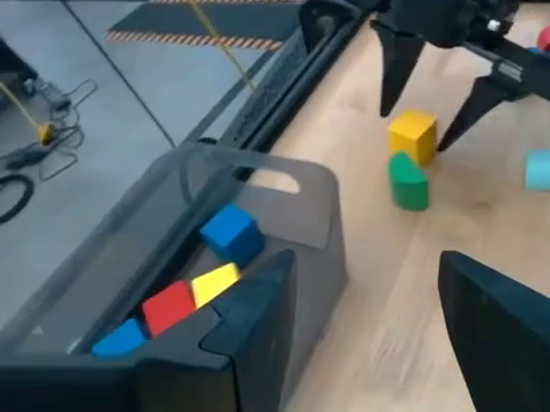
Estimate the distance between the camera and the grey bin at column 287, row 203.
0.30 m.

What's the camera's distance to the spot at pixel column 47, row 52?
3.16 m.

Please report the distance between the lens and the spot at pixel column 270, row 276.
0.09 m.

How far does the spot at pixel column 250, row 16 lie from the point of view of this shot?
2.71 m.

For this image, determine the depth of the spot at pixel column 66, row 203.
1.94 m.

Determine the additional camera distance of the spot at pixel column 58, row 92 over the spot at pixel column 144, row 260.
2.33 m.

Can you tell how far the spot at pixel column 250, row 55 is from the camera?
2.38 m.

